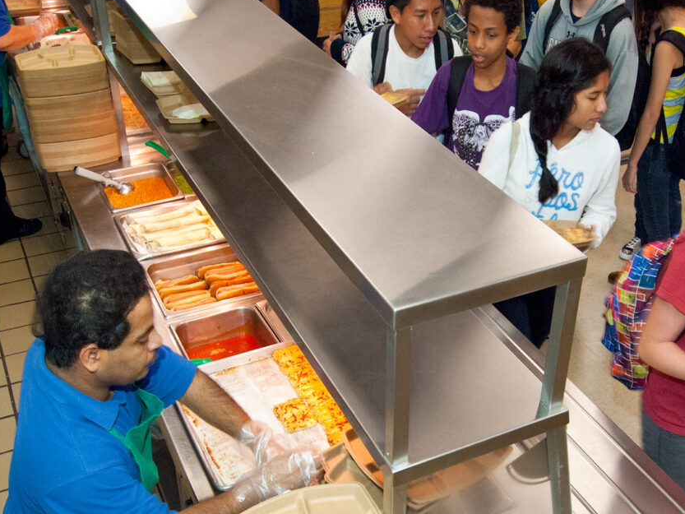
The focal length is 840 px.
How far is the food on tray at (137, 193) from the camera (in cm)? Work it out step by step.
Edges: (108, 199), (170, 186)
True span ≈ 29.7 cm
Apparent span = √((170 − 108)² + (199 − 186)²) = 63 px
Distance from the camera = focal length × true span ÷ apparent span = 840 × 29.7 ÷ 63 = 396.0 cm
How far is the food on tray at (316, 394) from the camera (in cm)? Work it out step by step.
Edges: (274, 352), (335, 444)
True span ≈ 36.5 cm
Apparent span = √((335 − 274)² + (444 − 352)²) = 110 px
Distance from the camera = focal length × true span ÷ apparent span = 840 × 36.5 ÷ 110 = 278.7 cm
